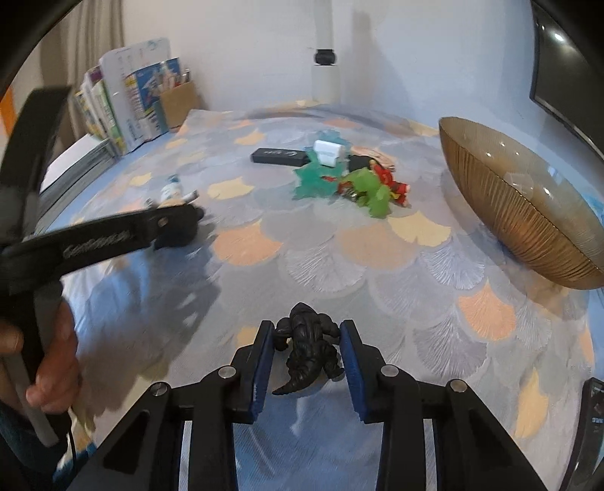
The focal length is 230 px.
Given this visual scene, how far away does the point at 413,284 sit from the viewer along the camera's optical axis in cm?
14.4

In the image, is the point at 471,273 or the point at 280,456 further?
the point at 471,273

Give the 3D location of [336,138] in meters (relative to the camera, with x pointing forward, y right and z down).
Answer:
(0.259, 0.041, -0.160)

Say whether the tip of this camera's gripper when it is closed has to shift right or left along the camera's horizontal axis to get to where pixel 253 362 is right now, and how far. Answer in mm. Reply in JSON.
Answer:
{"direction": "left", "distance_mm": 20}

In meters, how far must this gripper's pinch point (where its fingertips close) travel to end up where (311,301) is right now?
0.02

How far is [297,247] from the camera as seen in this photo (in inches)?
6.71

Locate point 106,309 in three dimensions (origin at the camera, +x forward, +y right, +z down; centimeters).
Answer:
(13.9, -16.4, 3.6)

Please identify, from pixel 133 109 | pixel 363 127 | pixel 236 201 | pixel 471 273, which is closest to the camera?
pixel 471 273

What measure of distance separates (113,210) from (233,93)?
0.40 meters

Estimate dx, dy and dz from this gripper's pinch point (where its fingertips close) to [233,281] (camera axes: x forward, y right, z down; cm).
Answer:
(2.5, -4.9, -2.6)

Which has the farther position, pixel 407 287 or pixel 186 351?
pixel 407 287

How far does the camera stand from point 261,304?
0.14m

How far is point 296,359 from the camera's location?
0.359 ft

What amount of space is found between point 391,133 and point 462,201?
17.5cm

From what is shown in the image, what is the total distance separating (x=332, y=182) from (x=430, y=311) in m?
0.14

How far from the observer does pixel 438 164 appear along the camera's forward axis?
256 millimetres

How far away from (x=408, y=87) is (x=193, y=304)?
1.550ft

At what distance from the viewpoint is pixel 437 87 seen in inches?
10.87

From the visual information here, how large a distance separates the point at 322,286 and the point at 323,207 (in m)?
0.08

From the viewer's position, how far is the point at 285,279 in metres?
0.15

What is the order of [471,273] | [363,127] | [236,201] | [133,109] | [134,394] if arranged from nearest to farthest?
1. [134,394]
2. [471,273]
3. [236,201]
4. [363,127]
5. [133,109]

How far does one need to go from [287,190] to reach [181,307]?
0.475 ft

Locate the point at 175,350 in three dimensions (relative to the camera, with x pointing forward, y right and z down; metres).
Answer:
(0.121, -0.079, 0.052)

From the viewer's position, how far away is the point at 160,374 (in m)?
0.11

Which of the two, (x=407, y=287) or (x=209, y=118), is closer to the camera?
(x=407, y=287)

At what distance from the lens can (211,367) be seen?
11.5 centimetres

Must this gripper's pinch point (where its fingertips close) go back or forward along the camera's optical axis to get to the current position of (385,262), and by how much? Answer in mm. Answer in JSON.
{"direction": "forward", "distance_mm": 28}
